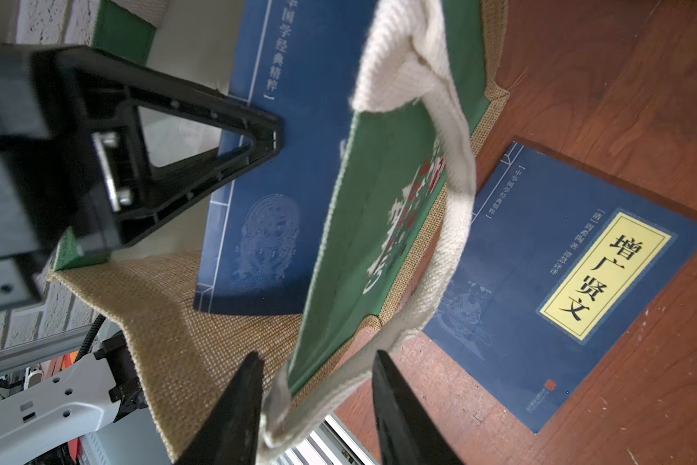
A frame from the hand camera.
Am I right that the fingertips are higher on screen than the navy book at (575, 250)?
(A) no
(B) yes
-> A
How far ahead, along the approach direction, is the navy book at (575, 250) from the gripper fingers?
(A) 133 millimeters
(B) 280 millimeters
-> A
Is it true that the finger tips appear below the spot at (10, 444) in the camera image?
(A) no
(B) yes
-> A
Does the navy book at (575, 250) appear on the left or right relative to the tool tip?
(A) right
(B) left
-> A
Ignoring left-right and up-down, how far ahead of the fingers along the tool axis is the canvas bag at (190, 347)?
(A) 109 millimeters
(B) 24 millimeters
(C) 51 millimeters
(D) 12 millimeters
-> C
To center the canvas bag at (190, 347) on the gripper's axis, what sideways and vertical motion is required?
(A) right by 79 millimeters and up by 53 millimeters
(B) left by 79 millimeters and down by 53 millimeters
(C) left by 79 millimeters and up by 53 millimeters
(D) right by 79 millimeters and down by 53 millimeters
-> B
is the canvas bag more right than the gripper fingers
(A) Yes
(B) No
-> B
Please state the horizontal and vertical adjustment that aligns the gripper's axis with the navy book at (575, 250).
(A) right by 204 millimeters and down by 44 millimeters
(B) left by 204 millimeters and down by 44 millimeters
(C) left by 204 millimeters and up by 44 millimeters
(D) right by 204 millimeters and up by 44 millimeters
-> A
